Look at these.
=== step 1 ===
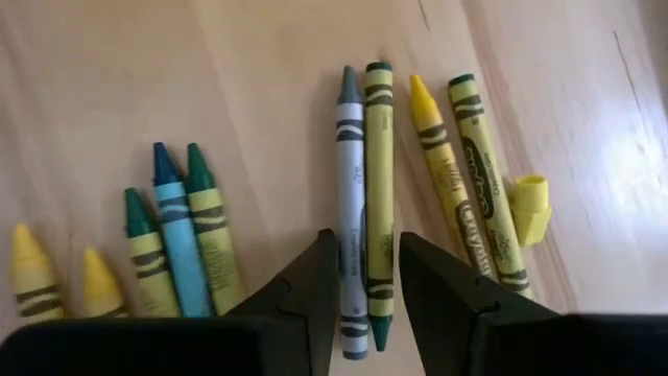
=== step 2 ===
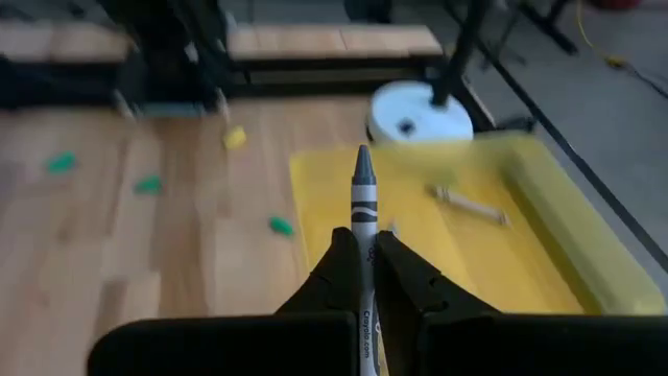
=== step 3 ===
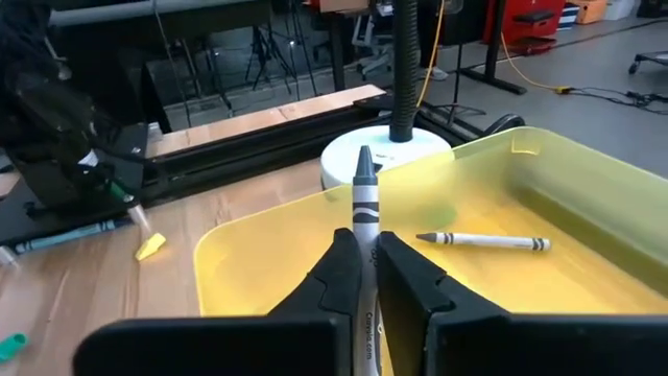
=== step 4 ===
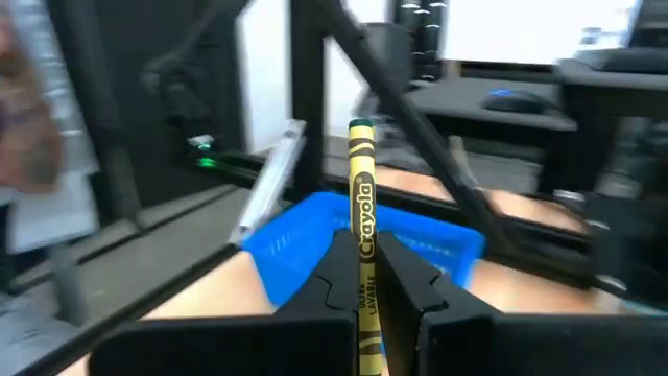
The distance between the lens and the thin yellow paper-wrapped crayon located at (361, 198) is 102 mm.
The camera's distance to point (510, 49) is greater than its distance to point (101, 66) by 950 mm.
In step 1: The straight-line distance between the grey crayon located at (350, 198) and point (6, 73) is 104 mm.
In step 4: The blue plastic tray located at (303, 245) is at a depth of 299 mm.
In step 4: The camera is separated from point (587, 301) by 282 mm.
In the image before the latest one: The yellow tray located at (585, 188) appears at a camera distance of 232 mm.
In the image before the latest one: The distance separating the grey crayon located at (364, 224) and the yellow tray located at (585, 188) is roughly 209 mm.
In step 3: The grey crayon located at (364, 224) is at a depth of 100 mm.
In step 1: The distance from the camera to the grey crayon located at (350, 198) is 101 mm.
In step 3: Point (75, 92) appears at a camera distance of 289 mm.
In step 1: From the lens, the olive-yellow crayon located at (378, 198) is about 102 mm away.
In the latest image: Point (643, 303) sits 260 mm from the camera.
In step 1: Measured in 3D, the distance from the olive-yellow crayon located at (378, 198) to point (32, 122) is 102 mm.
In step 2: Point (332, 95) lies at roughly 455 mm from the camera.
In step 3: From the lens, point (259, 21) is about 692 mm away.
